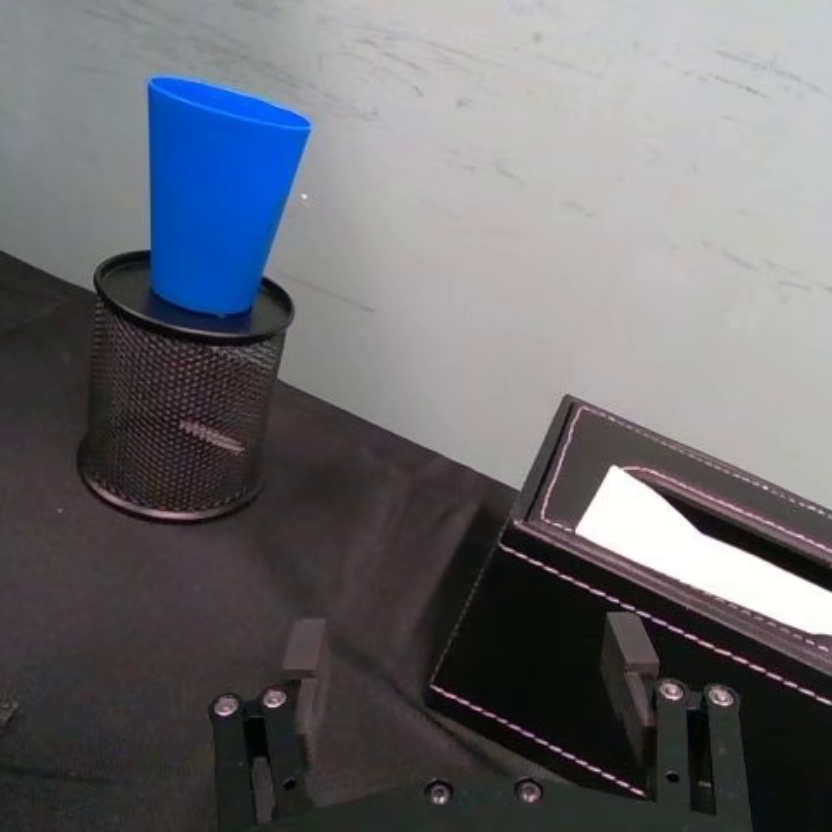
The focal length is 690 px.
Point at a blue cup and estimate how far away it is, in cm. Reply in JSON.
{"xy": [226, 146], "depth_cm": 24.3}
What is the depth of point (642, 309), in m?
0.652
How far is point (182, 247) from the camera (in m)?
0.268
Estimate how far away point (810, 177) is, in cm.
56.7
